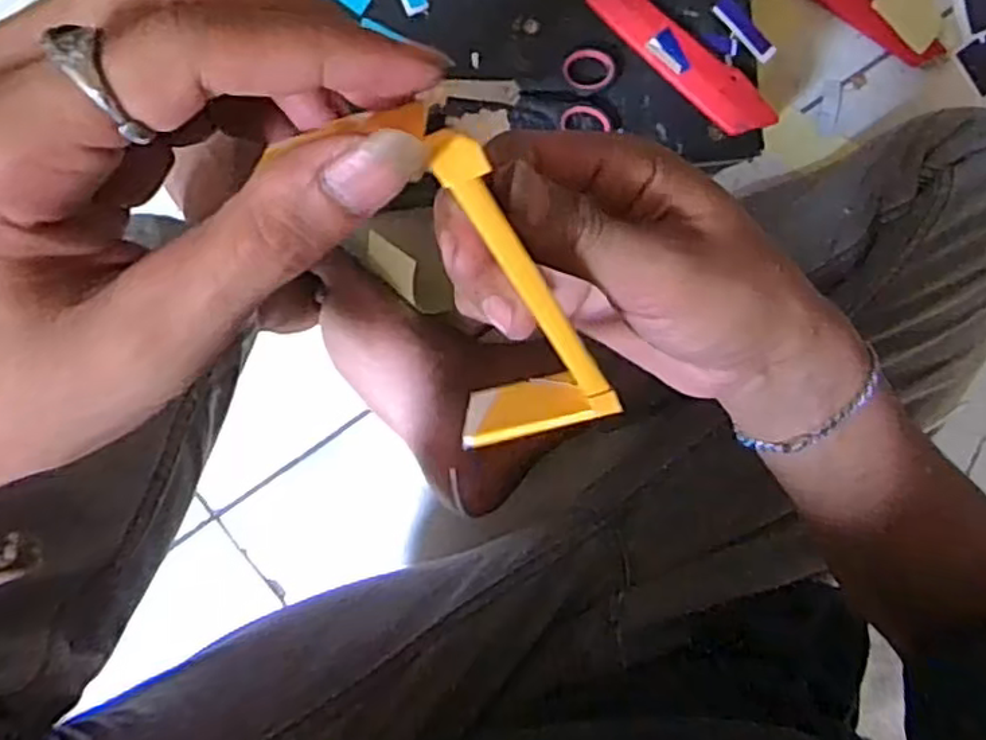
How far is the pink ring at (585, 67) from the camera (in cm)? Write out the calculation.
Edge pixels: (561, 69), (617, 69)
True span ≈ 3.5 cm
Span in pixels = 617 - 561 = 56 px
Focal length ≈ 790 px
Distance from the camera = focal length × true span / span in pixels = 790 × 3.5 / 56 = 49.4 cm
